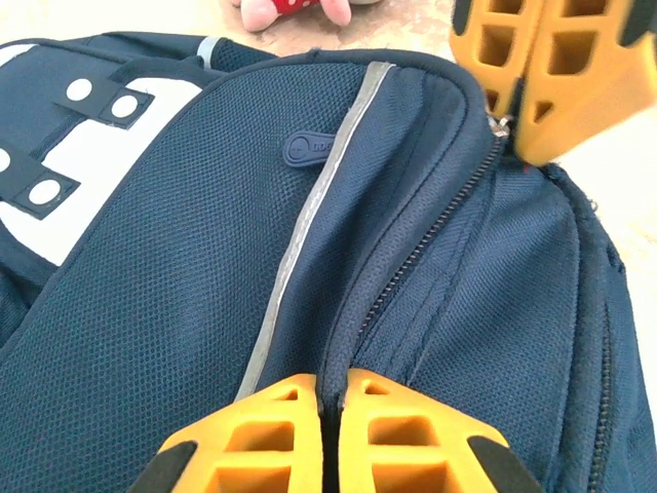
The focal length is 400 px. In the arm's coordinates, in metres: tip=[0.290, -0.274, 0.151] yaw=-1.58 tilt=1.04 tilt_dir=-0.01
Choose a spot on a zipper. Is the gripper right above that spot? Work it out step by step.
Zipper: at (500, 128)
Spot straight below the gripper: (327, 390)
Gap right in the image ≈ 0.048 m
Gap up in the image ≈ 0.066 m
Image right, in the arm's axes = (cos(yaw), sin(yaw)) = (cos(-1.58), sin(-1.58)) = (-0.009, -1.000)
Image up, in the arm's axes = (-sin(yaw), cos(yaw)) = (1.000, -0.009)
Move = gap right · image right + gap up · image up = 0.048 · (-0.009, -1.000) + 0.066 · (1.000, -0.009) = (0.066, -0.049) m
Goal = tip + move = (0.290, -0.274) + (0.066, -0.049) = (0.356, -0.323) m
Length of the move = √(0.066² + (-0.049)²) = 0.082 m
Lined up (within 0.02 m)? 0.082 ≥ 0.02, so no
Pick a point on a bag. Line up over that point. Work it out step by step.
Bag: at (233, 218)
Spot straight below the gripper: (327, 390)
Gap right in the image ≈ -0.032 m
Gap up in the image ≈ 0.059 m
Image right, in the arm's axes = (cos(yaw), sin(yaw)) = (cos(-1.58), sin(-1.58)) = (-0.009, -1.000)
Image up, in the arm's axes = (-sin(yaw), cos(yaw)) = (1.000, -0.009)
Move = gap right · image right + gap up · image up = -0.032 · (-0.009, -1.000) + 0.059 · (1.000, -0.009) = (0.059, 0.031) m
Goal = tip + move = (0.290, -0.274) + (0.059, 0.031) = (0.349, -0.243) m
Length of the move = √(0.059² + 0.031²) = 0.067 m
Already lined up (within 0.02 m)? 0.067 ≥ 0.02, so no
